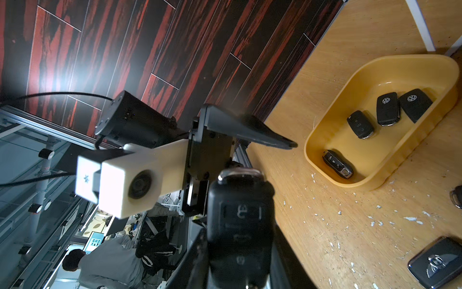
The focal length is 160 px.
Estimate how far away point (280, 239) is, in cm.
7.7
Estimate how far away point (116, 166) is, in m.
0.090
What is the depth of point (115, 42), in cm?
56.8
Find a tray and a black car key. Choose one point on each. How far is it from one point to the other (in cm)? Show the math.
Tray: pixel (400, 73), depth ≈ 32.0 cm
Black car key: pixel (388, 109), depth ≈ 31.7 cm
Difference in the image plane ≈ 7.2 cm
Depth difference = 32.0 - 31.7 = 0.3 cm
Straight-line distance = sqrt(difference in the image plane^2 + depth difference^2) = sqrt(7.2^2 + 0.3^2) = 7.2 cm
